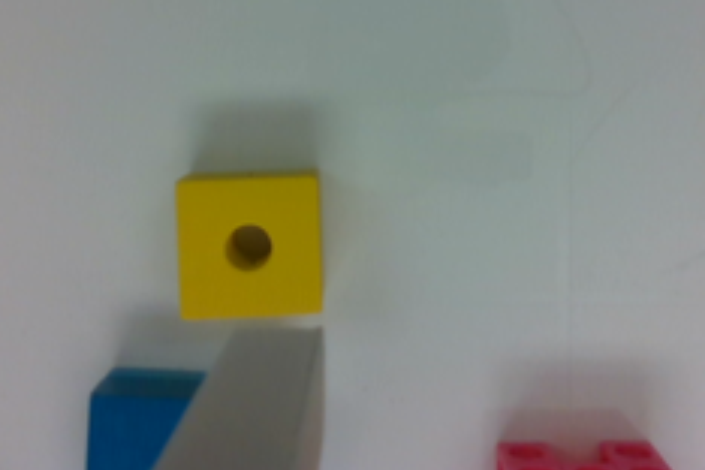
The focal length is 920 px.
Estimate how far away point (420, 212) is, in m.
0.356
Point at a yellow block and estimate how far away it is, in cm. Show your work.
Position in the image: (248, 230)
Edges: (246, 177), (252, 315)
Size in pixels = √((252 − 246)² + (315 − 177)²) = 138 px
Actual size ≈ 4.9 cm
Depth = focal length × actual size / size in pixels = 920 × 4.9 / 138 = 32.7 cm
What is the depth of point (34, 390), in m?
0.356
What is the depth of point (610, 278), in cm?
35.8
